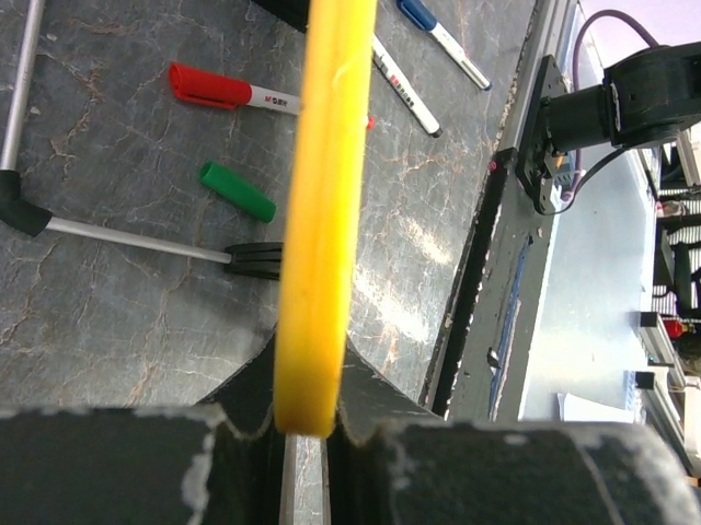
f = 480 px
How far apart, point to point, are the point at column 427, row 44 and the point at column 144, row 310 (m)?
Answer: About 0.316m.
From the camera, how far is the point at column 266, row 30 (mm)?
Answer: About 259mm.
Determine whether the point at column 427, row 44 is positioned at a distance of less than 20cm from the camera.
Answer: No.
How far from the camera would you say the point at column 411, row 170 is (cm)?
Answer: About 35.8cm.
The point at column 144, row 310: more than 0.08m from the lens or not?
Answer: Yes.
